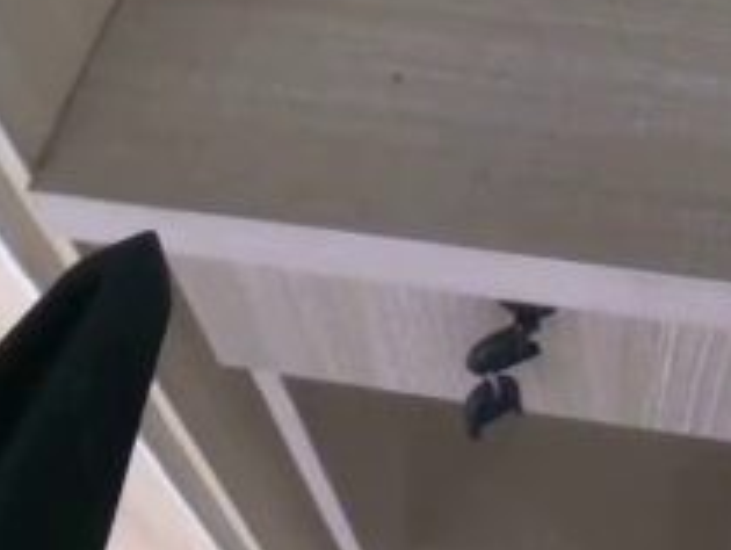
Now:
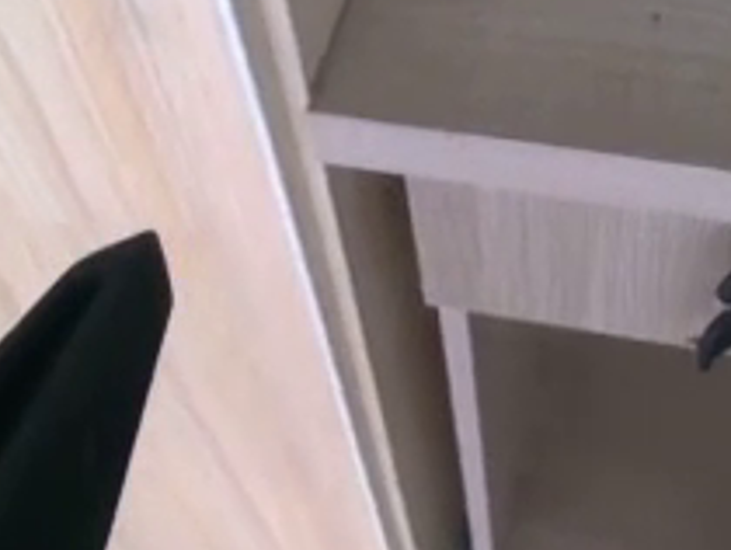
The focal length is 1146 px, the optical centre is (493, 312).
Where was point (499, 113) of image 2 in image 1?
[222, 187]
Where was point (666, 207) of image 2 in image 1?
[400, 279]
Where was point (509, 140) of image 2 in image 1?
[229, 217]
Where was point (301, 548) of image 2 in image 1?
out of view
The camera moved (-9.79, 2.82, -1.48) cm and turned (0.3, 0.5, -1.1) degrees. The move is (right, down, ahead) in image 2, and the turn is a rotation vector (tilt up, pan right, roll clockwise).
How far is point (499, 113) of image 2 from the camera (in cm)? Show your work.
In image 1: (222, 187)
Lens distortion: small
Corrected for the turn = (222, 187) rotated by (-0.3, -0.5, 1.1) degrees = (214, 188)
Shift in x = 214 − 499 = -285 px
Pixels from centre = 214 − 493 = -279 px
Depth = (focal length × move right − pixels from centre × move ahead) ÷ shift = (1146 × (-9.79) − (-279) × (-1.48)) ÷ (-285) = (-11219.34 − 412.92) ÷ (-285) = -11632.26 ÷ (-285) = 40.8 cm
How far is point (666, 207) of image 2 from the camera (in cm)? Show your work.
In image 1: (400, 279)
Lens distortion: small
Corrected for the turn = (400, 279) rotated by (-0.3, -0.5, 1.1) degrees = (391, 283)
Shift in x = 391 − 666 = -275 px
Pixels from centre = 391 − 493 = -102 px
Depth = (focal length × move right − pixels from centre × move ahead) ÷ shift = (1146 × (-9.79) − (-102) × (-1.48)) ÷ (-275) = (-11219.34 − 150.96) ÷ (-275) = -11370.3 ÷ (-275) = 41.3 cm
